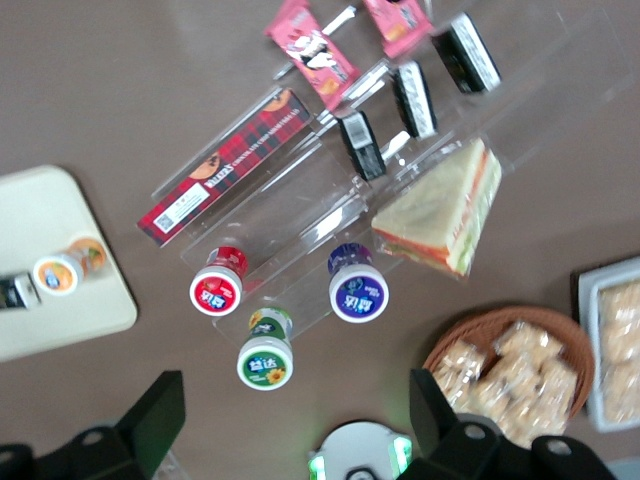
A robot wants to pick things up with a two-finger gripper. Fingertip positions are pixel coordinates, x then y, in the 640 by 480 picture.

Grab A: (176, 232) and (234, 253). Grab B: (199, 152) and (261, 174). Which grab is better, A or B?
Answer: B

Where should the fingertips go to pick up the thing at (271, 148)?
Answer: [[206, 146], [244, 187]]

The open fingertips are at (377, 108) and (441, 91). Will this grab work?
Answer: Yes

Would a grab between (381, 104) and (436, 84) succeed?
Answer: Yes

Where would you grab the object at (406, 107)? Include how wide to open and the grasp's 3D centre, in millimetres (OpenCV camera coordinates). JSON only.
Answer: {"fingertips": [[387, 109], [432, 92]], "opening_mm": 51, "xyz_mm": [92, -151, 414]}

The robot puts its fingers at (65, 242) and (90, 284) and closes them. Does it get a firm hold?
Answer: Yes

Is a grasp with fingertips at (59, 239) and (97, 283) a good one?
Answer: Yes

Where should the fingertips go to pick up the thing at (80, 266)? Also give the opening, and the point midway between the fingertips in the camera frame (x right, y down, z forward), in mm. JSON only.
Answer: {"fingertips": [[49, 245], [90, 287]], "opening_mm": 76, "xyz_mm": [-349, 36, 525]}

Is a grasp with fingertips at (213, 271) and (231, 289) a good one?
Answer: No

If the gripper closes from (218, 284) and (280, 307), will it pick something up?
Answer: No

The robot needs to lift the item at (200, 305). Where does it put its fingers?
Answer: [[189, 269], [252, 295]]

